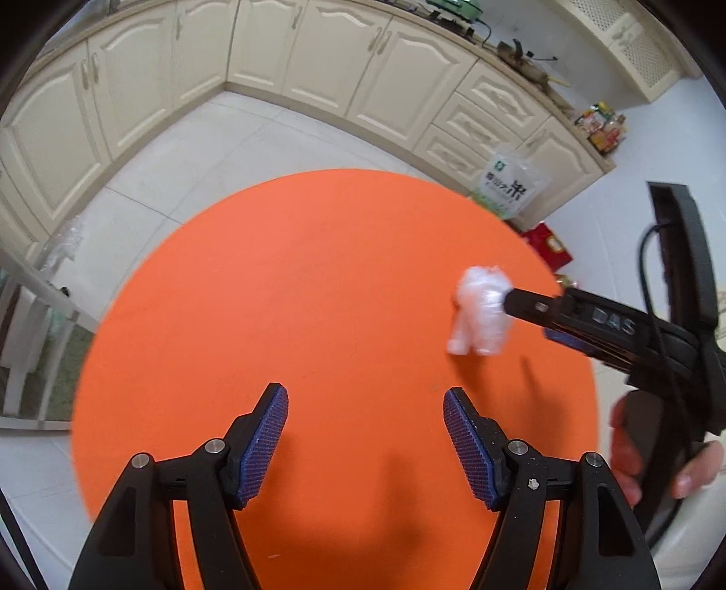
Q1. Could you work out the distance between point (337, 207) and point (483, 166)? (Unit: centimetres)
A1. They're about 136.1 centimetres apart.

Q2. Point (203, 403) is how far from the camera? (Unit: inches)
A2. 6.6 inches.

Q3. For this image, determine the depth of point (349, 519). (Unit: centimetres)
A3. Looks like 17.4 centimetres.

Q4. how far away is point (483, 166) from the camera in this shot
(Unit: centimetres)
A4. Close to 125.8 centimetres.

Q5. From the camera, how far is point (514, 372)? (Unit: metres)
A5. 0.278 metres, roughly.

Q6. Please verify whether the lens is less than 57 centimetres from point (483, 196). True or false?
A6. False

